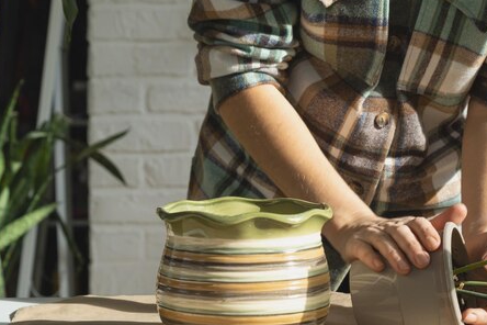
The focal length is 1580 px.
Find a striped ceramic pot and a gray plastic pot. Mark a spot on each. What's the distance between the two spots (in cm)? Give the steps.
Striped ceramic pot: pixel (244, 277), depth ≈ 156.5 cm
Gray plastic pot: pixel (412, 298), depth ≈ 166.2 cm
Offset across the image ≈ 17.7 cm
Depth offset = 166.2 - 156.5 = 9.7 cm
Straight-line distance = sqrt(offset across the image^2 + depth offset^2) = sqrt(17.7^2 + 9.7^2) = 20.2 cm
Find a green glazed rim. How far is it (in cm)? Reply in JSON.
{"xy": [245, 214], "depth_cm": 156.6}
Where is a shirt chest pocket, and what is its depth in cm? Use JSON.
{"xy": [459, 24], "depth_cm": 220.7}
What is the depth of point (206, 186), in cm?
240.2
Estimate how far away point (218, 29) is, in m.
2.176
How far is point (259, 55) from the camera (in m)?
2.153
